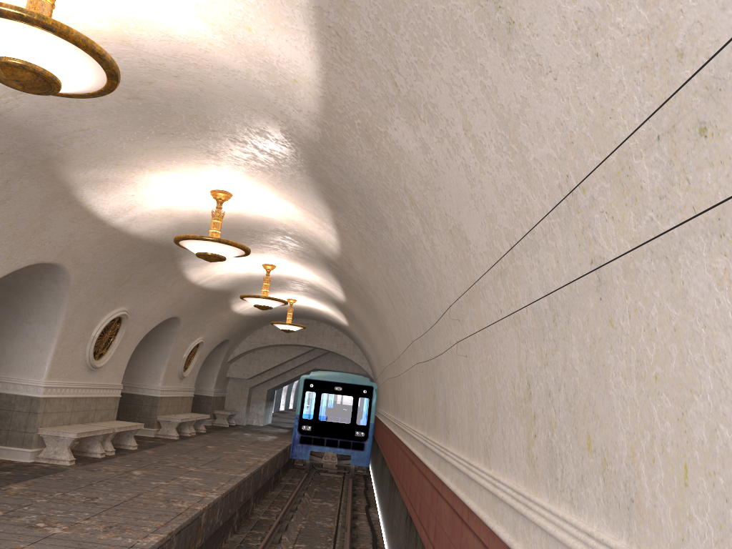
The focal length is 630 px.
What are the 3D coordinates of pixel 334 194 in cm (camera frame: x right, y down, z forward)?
(-31, -81, 640)

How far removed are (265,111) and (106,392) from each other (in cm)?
886

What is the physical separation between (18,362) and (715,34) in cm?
1081

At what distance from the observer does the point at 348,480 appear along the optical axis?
18790 millimetres

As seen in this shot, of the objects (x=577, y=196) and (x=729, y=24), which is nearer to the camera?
(x=729, y=24)

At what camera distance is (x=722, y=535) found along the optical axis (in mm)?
1239

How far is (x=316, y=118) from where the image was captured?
4.84 meters

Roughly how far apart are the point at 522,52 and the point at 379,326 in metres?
9.37

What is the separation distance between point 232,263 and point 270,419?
15039 mm

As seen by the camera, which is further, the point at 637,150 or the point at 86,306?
the point at 86,306

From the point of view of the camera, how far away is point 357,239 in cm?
730

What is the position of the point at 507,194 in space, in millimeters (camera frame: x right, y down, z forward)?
(550, -309, 2459)

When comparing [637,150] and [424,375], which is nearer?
[637,150]

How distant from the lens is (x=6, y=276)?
30.9 feet

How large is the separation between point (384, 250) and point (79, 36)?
352 centimetres

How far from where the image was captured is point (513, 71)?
201cm

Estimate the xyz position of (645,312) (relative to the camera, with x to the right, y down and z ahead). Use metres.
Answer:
(0.68, 0.09, 1.54)

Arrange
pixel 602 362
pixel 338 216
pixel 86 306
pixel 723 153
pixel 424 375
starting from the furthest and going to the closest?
1. pixel 86 306
2. pixel 338 216
3. pixel 424 375
4. pixel 602 362
5. pixel 723 153

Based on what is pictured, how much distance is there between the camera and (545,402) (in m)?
2.40

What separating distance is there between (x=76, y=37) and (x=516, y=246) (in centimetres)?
259

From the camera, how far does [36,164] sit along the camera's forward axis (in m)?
6.65

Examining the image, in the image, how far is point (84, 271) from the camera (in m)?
9.53

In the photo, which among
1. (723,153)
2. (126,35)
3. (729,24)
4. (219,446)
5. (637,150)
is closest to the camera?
(729,24)
